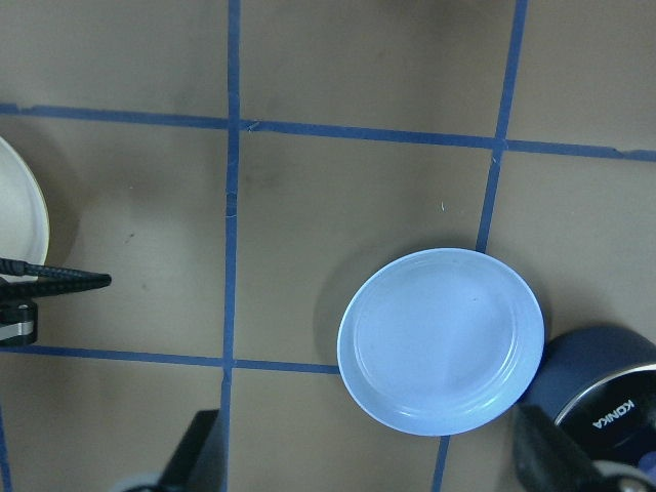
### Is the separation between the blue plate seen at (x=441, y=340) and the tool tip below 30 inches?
Yes.

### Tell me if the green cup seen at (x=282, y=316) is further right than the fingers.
The camera can't see the green cup from here.

